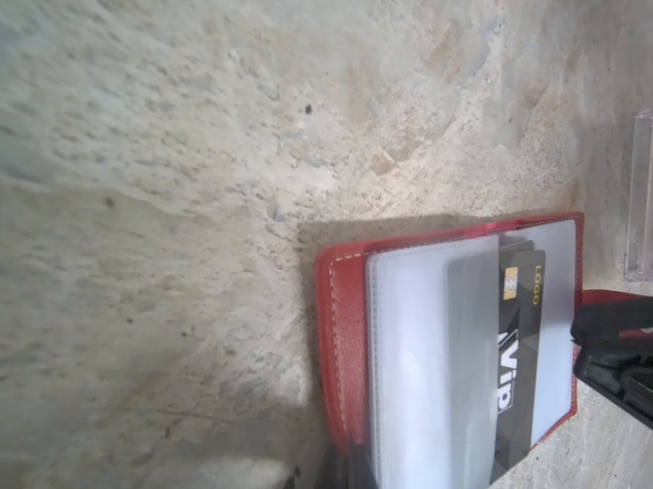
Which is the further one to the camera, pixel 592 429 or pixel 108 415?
pixel 592 429

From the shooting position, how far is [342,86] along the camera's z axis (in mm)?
88

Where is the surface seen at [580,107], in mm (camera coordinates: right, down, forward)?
(130, -65, 164)

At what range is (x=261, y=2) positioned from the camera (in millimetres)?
77

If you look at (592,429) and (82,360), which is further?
(592,429)

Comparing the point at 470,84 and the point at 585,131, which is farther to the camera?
the point at 585,131

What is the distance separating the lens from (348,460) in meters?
0.08

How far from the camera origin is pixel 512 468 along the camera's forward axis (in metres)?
0.14

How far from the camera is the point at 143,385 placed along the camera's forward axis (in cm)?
6.5

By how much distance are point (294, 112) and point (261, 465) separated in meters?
0.08

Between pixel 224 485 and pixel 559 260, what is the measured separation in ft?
0.52

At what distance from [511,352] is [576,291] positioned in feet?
0.21

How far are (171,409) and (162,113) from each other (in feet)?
0.18

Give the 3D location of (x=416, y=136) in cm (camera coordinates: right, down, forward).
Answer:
(2.8, -3.1, 10.3)

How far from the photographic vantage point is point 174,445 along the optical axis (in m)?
0.07

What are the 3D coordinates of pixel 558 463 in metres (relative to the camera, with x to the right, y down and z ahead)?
(0.135, 0.120, 0.173)

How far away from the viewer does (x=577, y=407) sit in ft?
0.60

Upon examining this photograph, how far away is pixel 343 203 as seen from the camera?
0.09m

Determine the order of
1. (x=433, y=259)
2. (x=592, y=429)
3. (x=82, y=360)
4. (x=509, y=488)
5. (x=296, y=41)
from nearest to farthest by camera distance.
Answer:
(x=82, y=360) → (x=296, y=41) → (x=433, y=259) → (x=509, y=488) → (x=592, y=429)

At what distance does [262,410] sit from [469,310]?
0.248 feet

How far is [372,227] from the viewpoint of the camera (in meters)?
0.09

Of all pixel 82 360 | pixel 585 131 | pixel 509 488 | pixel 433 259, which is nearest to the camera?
pixel 82 360

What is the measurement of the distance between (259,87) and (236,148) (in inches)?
0.56
